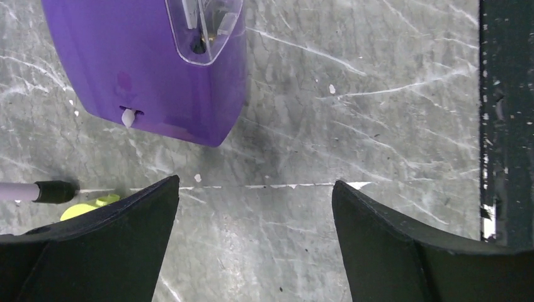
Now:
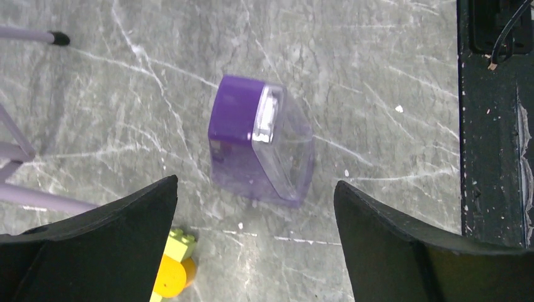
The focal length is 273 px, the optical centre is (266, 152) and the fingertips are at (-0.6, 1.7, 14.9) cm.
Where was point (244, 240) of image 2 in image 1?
[206, 196]
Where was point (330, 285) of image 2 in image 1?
[323, 235]
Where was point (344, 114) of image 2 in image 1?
[322, 5]
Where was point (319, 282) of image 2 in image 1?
[309, 234]
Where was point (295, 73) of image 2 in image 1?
out of view
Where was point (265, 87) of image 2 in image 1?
out of view
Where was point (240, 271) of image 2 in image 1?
[206, 235]
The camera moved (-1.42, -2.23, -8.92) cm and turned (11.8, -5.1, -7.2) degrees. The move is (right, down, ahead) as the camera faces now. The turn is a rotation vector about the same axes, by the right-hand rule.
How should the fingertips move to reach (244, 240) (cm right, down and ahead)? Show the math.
Match in image 1: (206, 196)
Lens distortion: small
With the camera's turn undone = (206, 196) rotated by (-11.8, 5.1, 7.2) degrees = (220, 248)
Parallax in x = 220 - 244 = -24 px
Pixels from centre = 220 - 266 = -46 px
Depth = (focal length * move right - pixels from centre * move ahead) / parallax = (273 * (-1.42) - (-46) * (-8.92)) / (-24) = (-387.66 - 410.32) / (-24) = -797.98 / (-24) = 33.2 cm
Right of the camera = (x - centre x) * depth / focal length = (244 - 266) * 33.2 / 273 = -2.7 cm
Down from the camera = (y - centre y) * depth / focal length = (240 - 152) * 33.2 / 273 = 10.7 cm
From the fingertips = (right, down, depth) - fingertips = (-2.7, 10.7, 33.2) - (-0.6, 1.7, 14.9) = (-2.1, 9.0, 18.3) cm
If I closed now, would that point be between the fingertips? no
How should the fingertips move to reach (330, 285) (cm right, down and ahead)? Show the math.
Match in image 1: (323, 235)
Lens distortion: small
With the camera's turn undone = (323, 235) rotated by (-11.8, 5.1, 7.2) degrees = (340, 313)
Parallax in y = 313 - 285 = 28 px
Pixels from centre = 313 - 152 = 161 px
Depth = (focal length * move down - pixels from centre * move ahead) / parallax = (273 * (-2.23) - 161 * (-8.92)) / 28 = (-608.79 - (-1436.12)) / 28 = 827.33 / 28 = 29.5 cm
Right of the camera: about 7.1 cm
Down from the camera: about 14.5 cm
From the fingertips = (right, down, depth) - fingertips = (7.1, 14.5, 29.5) - (-0.6, 1.7, 14.9) = (7.7, 12.8, 14.6) cm
If I closed now, would that point be between the fingertips? no
